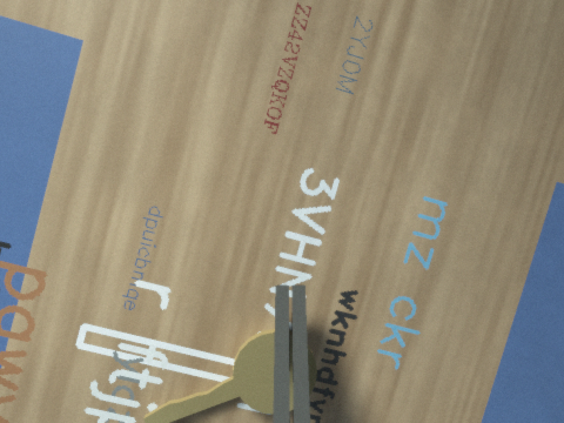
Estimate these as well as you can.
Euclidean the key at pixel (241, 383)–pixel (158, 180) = 6.6 centimetres
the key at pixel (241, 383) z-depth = 15.7 centimetres
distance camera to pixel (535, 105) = 16.1 centimetres
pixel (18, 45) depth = 14.6 centimetres
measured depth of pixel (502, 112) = 16.0 centimetres
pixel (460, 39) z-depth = 15.7 centimetres
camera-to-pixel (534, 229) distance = 16.4 centimetres
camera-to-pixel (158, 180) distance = 15.3 centimetres
